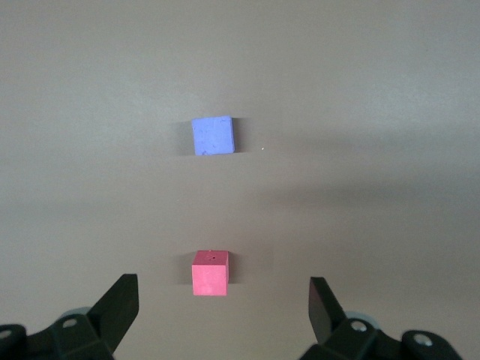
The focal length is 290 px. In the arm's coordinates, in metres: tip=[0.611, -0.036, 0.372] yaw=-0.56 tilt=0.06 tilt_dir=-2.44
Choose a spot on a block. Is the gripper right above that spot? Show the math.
Block: at (211, 262)
Where the gripper would land: (240, 186)
Error right in the picture ~ -0.055 m
Error up in the picture ~ -0.129 m
Picture right, in the arm's axes = (cos(yaw), sin(yaw)) = (cos(-0.56), sin(-0.56)) = (0.847, -0.531)
Picture up, in the arm's axes = (-sin(yaw), cos(yaw)) = (0.531, 0.847)
Move = error right * picture right + error up * picture up = -0.055 * (0.847, -0.531) + (-0.129) * (0.531, 0.847) = (-0.115, -0.080) m
Target = tip + move = (0.611, -0.036) + (-0.115, -0.080) = (0.496, -0.116) m
Distance to move = sqrt((-0.115)**2 + (-0.080)**2) = 0.140 m
Lined up (within 0.02 m)? 0.140 >= 0.02, so no
